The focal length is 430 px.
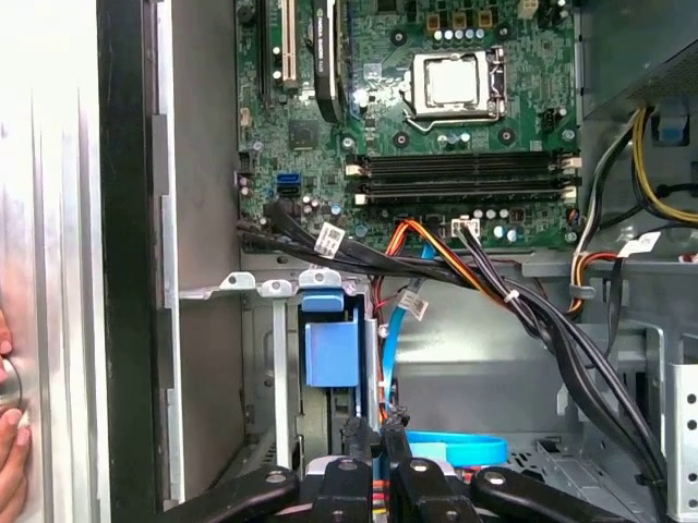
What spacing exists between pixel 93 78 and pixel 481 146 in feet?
1.019

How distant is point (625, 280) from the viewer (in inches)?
9.73

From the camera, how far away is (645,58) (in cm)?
24.1

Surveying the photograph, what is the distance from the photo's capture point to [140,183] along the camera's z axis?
0.162 metres

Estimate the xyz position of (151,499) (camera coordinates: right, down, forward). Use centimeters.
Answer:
(-7.6, 8.9, 16.3)

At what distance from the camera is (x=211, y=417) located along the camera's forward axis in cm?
25.2

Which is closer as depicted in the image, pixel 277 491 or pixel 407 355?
pixel 277 491

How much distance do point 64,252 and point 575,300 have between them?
1.279ft

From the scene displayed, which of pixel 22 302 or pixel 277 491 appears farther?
pixel 22 302

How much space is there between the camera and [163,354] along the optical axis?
16.8cm

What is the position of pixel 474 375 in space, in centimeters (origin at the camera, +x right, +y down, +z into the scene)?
(9.6, 8.3, 32.8)

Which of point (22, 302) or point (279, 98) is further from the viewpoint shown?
point (22, 302)

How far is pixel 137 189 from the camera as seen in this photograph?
162 mm

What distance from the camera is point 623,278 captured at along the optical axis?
24.9cm

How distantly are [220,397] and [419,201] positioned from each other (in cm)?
18.4

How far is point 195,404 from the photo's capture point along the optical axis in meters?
0.231

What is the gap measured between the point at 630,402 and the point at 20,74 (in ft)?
1.589
